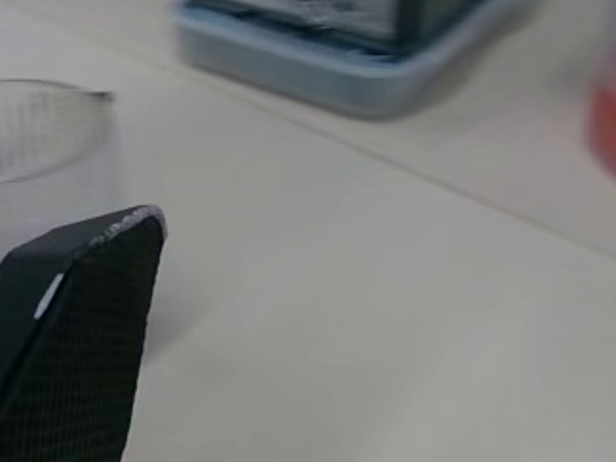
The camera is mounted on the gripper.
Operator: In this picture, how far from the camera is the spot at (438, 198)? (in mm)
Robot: It's 368 mm away.
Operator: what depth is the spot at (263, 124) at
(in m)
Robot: Approximately 0.424 m.
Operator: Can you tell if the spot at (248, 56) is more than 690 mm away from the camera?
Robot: No
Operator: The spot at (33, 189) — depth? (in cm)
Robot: 20.8 cm or so.
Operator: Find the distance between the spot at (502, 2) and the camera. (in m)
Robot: About 0.517 m from the camera.
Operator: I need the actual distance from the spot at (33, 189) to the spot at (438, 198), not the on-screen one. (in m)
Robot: I get 0.213 m.
